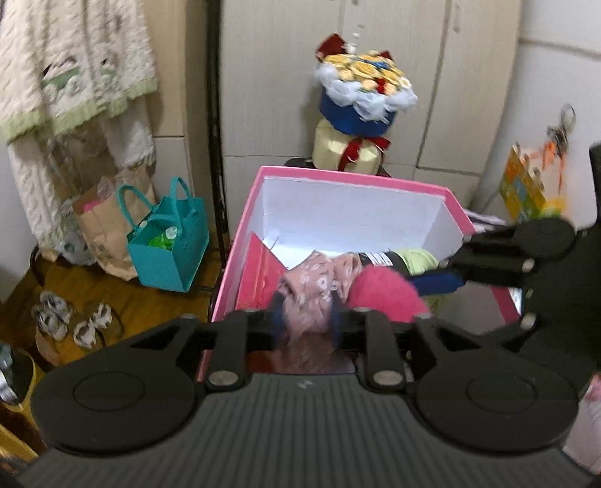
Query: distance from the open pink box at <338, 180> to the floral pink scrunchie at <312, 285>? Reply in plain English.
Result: The distance separating the open pink box at <338, 180> and the floral pink scrunchie at <312, 285> is roughly 6.5 inches.
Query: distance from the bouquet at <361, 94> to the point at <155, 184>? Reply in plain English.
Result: The distance separating the bouquet at <361, 94> and the point at <155, 184> is roughly 36.6 inches.
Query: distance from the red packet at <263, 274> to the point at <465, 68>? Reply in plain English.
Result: The distance separating the red packet at <263, 274> and the point at <465, 68> is roughly 39.3 inches.
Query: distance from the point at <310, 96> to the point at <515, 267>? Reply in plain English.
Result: The distance separating the point at <310, 96> and the point at <515, 267> is roughly 32.4 inches.
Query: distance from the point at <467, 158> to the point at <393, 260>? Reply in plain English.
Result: The distance separating the point at <467, 158> and the point at <393, 260> is roughly 39.1 inches.
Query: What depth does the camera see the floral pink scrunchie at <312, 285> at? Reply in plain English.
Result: Along the camera's viewing axis, the floral pink scrunchie at <312, 285> is 5.4 inches out.
